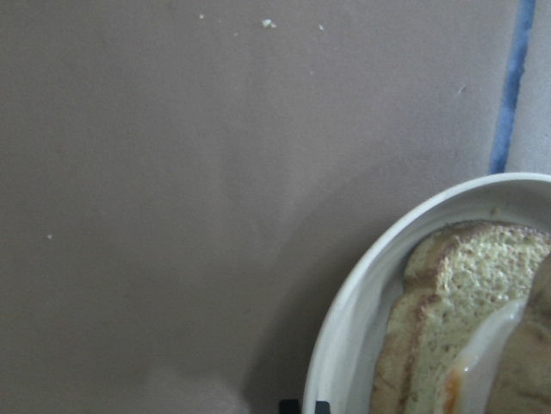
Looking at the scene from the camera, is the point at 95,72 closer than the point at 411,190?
Yes

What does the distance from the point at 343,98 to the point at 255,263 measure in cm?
7.7

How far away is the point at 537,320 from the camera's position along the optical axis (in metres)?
0.13

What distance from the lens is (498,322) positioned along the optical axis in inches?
5.88

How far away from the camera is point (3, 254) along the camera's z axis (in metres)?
0.13

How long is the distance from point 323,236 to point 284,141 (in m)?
0.04

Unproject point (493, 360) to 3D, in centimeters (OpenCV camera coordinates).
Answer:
(7.5, 5.2, 13.7)

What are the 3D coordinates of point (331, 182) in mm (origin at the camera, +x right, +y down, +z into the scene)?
(23, -11, 166)

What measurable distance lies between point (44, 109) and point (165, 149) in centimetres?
4.1

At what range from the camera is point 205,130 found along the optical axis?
5.89 inches

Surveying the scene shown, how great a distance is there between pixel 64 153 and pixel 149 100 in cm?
3.4

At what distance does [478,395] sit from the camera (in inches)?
5.36

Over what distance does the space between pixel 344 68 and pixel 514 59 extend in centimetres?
9.2

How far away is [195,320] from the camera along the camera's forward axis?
0.496 feet

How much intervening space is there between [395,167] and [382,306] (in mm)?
60

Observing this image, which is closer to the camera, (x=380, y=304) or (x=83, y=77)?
(x=83, y=77)

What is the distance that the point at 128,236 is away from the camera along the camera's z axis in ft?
0.47

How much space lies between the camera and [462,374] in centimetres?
14.3

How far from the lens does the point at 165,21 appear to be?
14.4 cm

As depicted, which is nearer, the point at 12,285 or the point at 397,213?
the point at 12,285

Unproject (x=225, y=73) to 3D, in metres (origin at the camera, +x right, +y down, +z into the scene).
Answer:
(-0.019, -0.051, 0.151)
